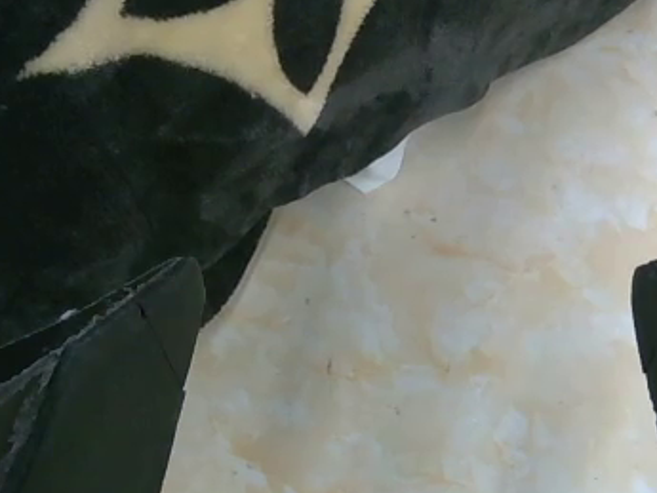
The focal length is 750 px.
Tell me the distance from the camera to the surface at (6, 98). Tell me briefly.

It's 196 millimeters away.

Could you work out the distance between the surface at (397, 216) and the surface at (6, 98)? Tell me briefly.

They're about 225 millimeters apart.

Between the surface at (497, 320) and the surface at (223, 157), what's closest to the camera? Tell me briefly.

It looks like the surface at (223, 157) is nearer.

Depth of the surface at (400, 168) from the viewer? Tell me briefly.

About 396 millimeters.

